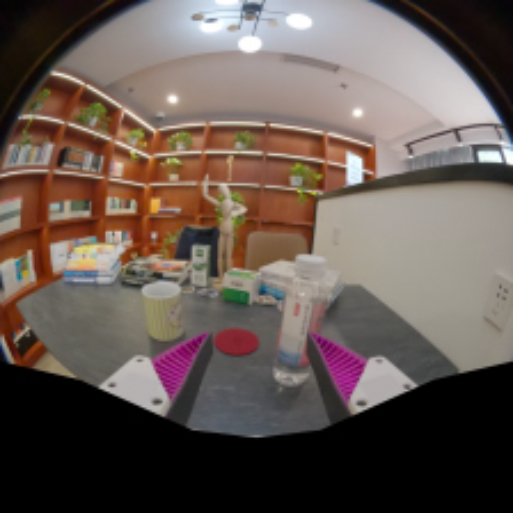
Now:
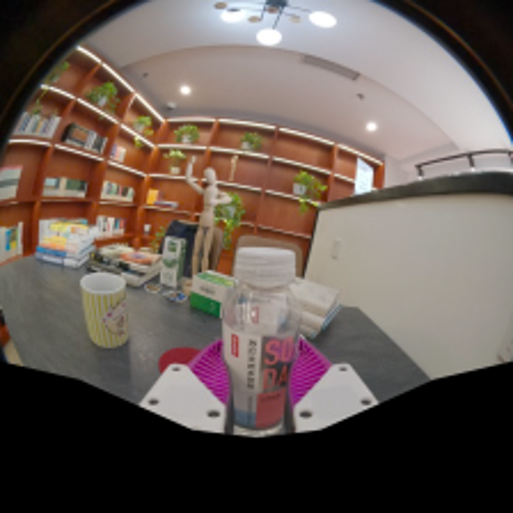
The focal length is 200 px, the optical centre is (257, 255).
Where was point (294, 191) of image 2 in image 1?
[291, 183]
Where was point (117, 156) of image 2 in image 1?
[116, 172]
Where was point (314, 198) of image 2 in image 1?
[311, 187]
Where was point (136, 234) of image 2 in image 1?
[144, 243]
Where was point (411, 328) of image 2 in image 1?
[404, 297]
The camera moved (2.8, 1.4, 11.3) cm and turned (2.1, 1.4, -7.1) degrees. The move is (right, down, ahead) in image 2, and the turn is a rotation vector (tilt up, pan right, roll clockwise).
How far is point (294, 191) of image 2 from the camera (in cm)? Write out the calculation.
Same point in image 1: (291, 183)
Lens distortion: small
Corrected for the turn = (291, 183) rotated by (-2.1, -1.4, 7.1) degrees = (294, 196)
Parallax in y = 196 − 191 = 5 px, too small to triangulate
Depth by eye ≈ 233.8 cm
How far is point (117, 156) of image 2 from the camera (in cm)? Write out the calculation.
Same point in image 1: (116, 172)
Lens distortion: too large to triangulate
Depth by eye ≈ 163.3 cm
